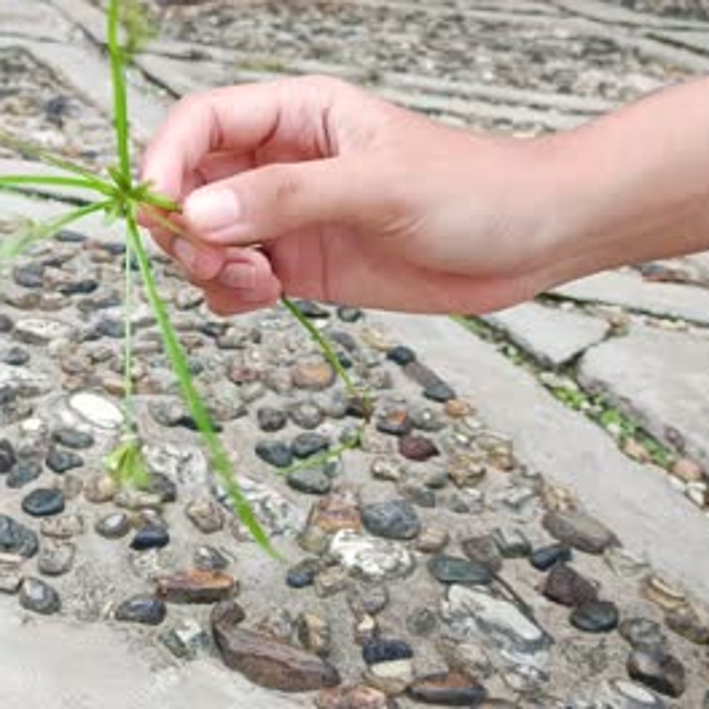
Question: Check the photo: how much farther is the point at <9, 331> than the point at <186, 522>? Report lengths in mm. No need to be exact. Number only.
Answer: 170

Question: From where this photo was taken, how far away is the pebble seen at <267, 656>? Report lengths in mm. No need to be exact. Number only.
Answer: 861

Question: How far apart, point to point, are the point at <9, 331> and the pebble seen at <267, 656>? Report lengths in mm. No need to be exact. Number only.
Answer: 322

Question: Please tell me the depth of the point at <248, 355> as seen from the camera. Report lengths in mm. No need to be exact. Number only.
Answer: 1113

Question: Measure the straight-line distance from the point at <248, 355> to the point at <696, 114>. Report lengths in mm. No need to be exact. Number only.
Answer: 341

